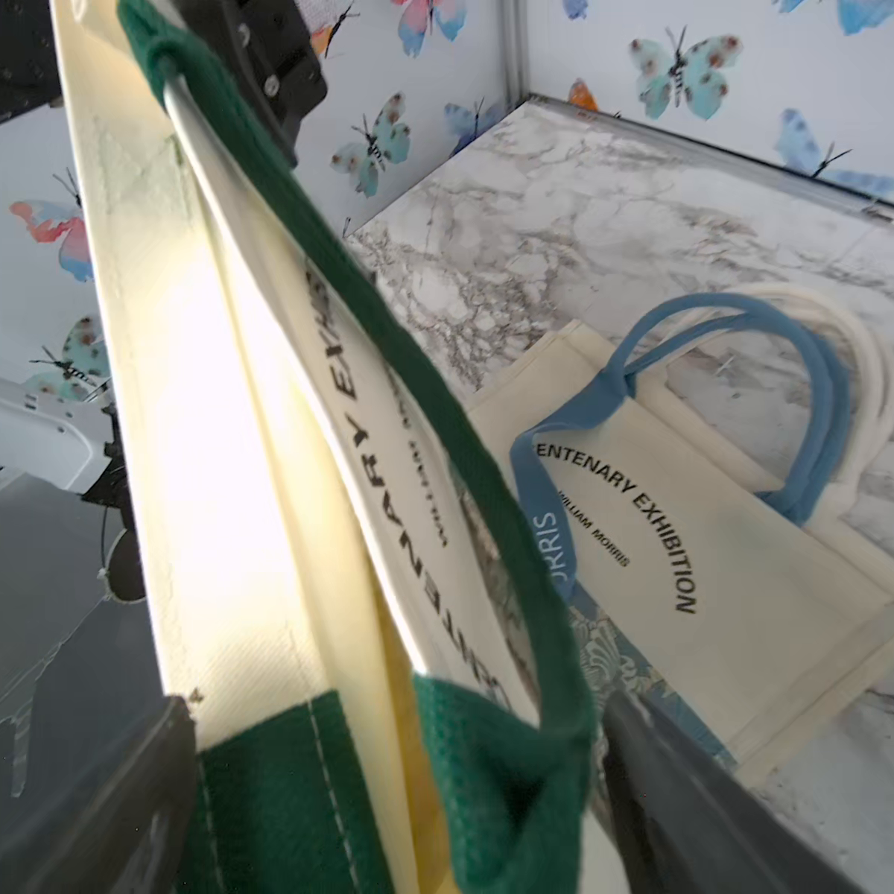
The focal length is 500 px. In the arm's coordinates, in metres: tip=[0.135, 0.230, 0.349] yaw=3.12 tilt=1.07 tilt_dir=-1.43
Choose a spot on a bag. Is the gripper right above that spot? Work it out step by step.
Bag: pixel (743, 616)
Spot straight below the gripper: (513, 784)
Gap right in the picture ~ 0.180 m
Gap up in the picture ~ 0.099 m
Picture right, in the arm's axes = (cos(yaw), sin(yaw)) = (cos(3.12), sin(3.12)) = (-1.000, 0.022)
Picture up, in the arm's axes = (-sin(yaw), cos(yaw)) = (-0.022, -1.000)
Move = gap right * picture right + gap up * picture up = 0.180 * (-1.000, 0.022) + 0.099 * (-0.022, -1.000) = (-0.182, -0.095) m
Target = tip + move = (0.135, 0.230) + (-0.182, -0.095) = (-0.047, 0.135) m
Distance to move = sqrt((-0.182)**2 + (-0.095)**2) = 0.205 m
Lined up (within 0.02 m)? 0.205 >= 0.02, so no
